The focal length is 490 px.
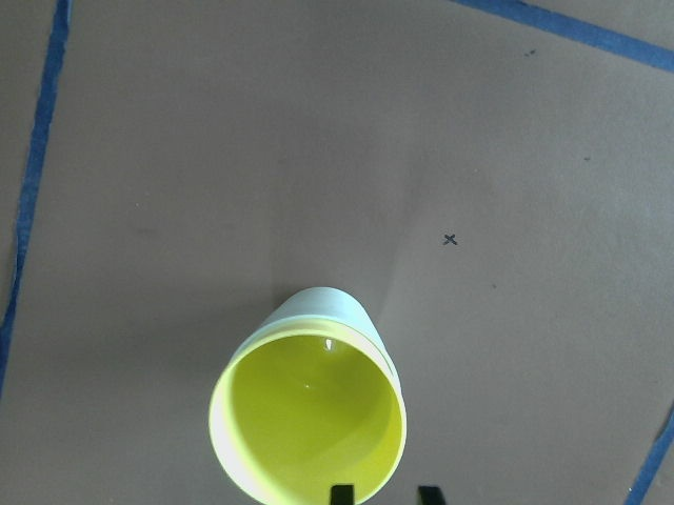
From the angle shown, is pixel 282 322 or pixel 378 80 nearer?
pixel 282 322

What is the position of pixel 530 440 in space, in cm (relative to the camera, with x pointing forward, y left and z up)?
(29.7, -11.7, -11.6)

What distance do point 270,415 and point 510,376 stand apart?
145mm

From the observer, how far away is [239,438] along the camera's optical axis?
21.2 cm

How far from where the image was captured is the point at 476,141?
264 millimetres

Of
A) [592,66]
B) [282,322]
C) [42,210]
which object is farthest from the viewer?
[42,210]

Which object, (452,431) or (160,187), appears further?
(452,431)

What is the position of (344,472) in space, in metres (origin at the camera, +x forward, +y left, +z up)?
(0.211, -0.003, -0.096)

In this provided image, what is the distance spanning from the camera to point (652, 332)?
0.926ft

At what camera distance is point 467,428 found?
0.972 ft

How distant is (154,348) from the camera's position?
0.954 feet

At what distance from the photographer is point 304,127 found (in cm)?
26.5

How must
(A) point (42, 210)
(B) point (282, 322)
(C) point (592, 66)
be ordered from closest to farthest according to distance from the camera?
(B) point (282, 322) → (C) point (592, 66) → (A) point (42, 210)

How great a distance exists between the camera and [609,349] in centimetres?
28.5

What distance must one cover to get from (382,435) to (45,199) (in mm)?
225

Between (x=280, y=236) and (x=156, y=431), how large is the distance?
5.76 inches

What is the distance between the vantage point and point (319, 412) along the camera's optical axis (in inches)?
9.86

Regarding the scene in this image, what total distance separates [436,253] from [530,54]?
0.116m

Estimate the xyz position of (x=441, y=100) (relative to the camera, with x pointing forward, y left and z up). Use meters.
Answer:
(0.260, -0.055, 0.081)

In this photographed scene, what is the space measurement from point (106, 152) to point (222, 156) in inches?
2.55

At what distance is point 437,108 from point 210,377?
20.3 centimetres

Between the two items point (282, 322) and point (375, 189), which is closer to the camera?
point (282, 322)

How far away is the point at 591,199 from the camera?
26.9 centimetres
